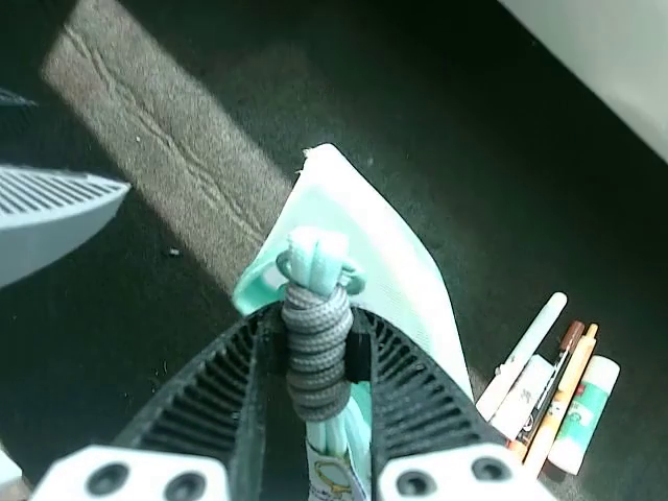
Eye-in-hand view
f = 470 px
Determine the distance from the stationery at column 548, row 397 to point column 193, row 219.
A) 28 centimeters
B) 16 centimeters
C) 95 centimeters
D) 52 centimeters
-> A
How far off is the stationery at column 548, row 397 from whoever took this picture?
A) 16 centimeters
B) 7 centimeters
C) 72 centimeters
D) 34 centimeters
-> D
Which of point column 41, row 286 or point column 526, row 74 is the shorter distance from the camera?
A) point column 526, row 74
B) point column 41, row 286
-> B
